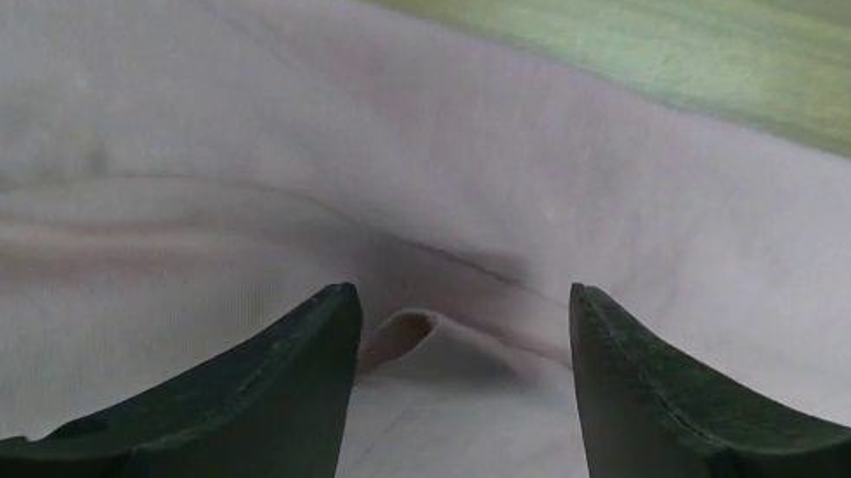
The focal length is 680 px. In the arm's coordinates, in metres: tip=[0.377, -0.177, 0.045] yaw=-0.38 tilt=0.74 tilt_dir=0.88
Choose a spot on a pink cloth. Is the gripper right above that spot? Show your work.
Pink cloth: pixel (186, 137)
Where the gripper would land: (441, 269)
Error right in the picture ≈ -0.057 m
Error up in the picture ≈ 0.035 m
Picture right, in the arm's axes = (cos(yaw), sin(yaw)) = (cos(-0.38), sin(-0.38)) = (0.929, -0.371)
Picture up, in the arm's axes = (-sin(yaw), cos(yaw)) = (0.371, 0.929)
Move = error right × picture right + error up × picture up = -0.057 × (0.929, -0.371) + 0.035 × (0.371, 0.929) = (-0.040, 0.054) m
Goal = tip + move = (0.377, -0.177) + (-0.040, 0.054) = (0.337, -0.123) m
Length of the move = √((-0.040)² + 0.054²) = 0.067 m
Lined up (within 0.02 m)? 0.067 ≥ 0.02, so no
